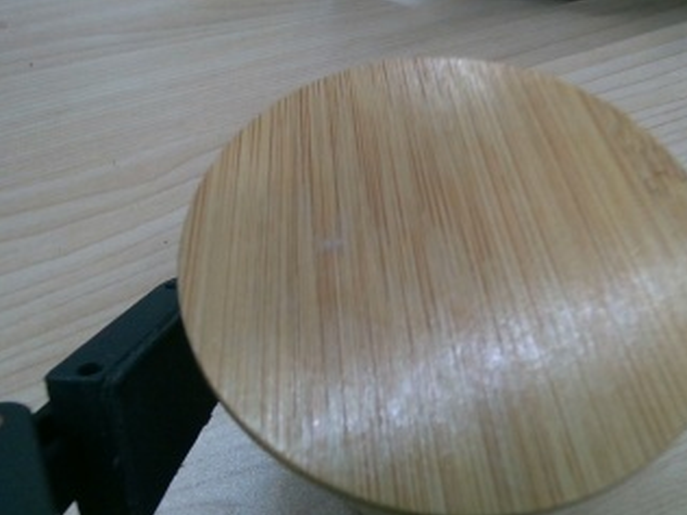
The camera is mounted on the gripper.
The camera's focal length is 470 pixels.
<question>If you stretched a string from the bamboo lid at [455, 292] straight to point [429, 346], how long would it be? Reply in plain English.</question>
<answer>roughly 7 mm</answer>
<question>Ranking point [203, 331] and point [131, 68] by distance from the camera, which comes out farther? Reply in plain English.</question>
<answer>Point [131, 68] sits farther back.</answer>
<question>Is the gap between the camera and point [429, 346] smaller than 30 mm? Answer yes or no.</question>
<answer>No.</answer>
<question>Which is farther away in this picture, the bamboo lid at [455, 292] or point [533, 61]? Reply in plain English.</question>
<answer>Point [533, 61] is more distant.</answer>
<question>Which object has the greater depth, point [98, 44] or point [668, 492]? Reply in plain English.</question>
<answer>Point [98, 44].</answer>
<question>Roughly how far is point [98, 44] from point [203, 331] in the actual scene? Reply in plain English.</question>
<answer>I get 222 mm.</answer>
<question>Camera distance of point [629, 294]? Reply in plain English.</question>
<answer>It's about 45 mm away.</answer>
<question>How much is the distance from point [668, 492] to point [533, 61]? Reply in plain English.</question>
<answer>Somewhere around 160 mm.</answer>
